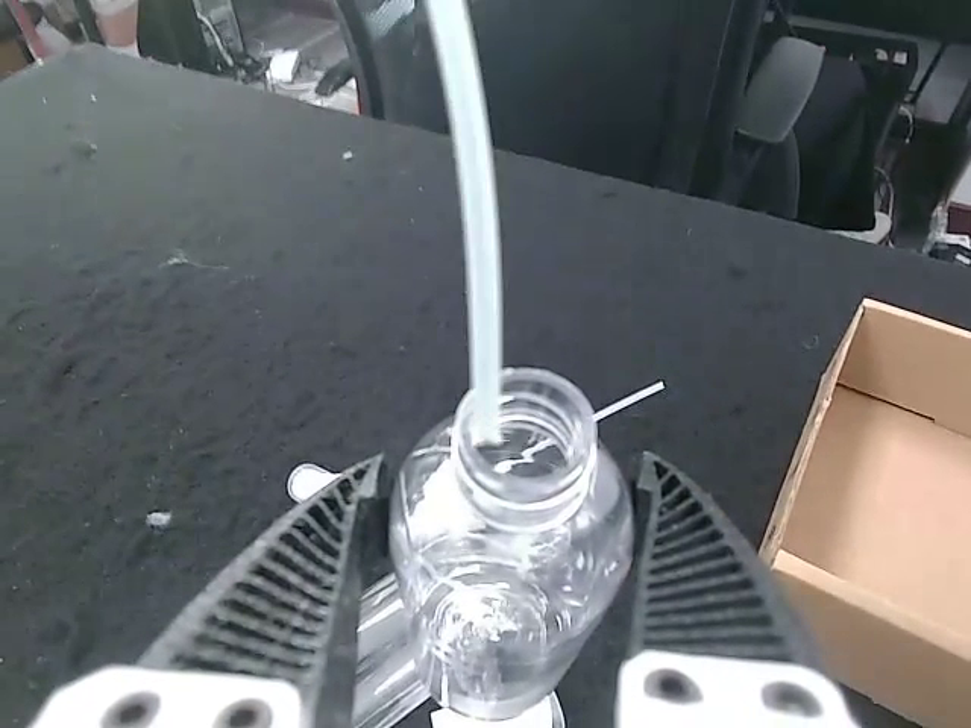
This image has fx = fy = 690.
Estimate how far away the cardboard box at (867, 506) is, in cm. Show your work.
Actual size ≈ 16.0 cm
Edge pixels: (867, 301), (867, 695)
Size in the image = 695 − 301 = 394 px
Distance from the camera = focal length × actual size / size in the image = 690 × 16.0 / 394 = 28.0 cm
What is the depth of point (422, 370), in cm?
34.8
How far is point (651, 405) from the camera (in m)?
0.331
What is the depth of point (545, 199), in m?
0.445
